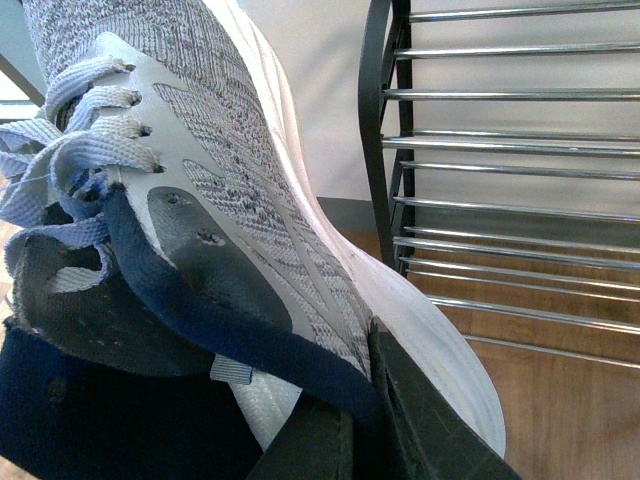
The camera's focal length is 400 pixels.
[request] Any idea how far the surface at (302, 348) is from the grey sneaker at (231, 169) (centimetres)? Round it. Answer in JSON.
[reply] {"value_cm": 5}
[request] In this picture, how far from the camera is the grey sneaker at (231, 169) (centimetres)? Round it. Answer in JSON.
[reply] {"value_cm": 9}
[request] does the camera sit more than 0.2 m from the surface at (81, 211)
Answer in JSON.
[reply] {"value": false}
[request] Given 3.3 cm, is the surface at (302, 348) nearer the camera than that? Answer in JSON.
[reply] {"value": false}
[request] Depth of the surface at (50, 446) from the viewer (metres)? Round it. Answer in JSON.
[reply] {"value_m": 0.10}
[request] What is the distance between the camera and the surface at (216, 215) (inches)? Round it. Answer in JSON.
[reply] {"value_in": 3}
